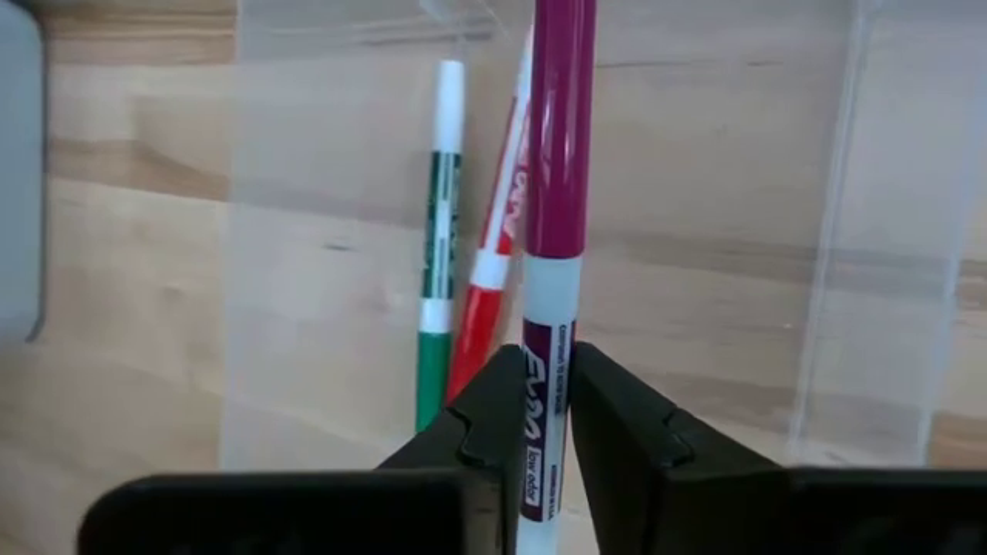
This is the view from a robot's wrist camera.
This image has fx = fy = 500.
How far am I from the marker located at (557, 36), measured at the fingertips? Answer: 2.5 inches.
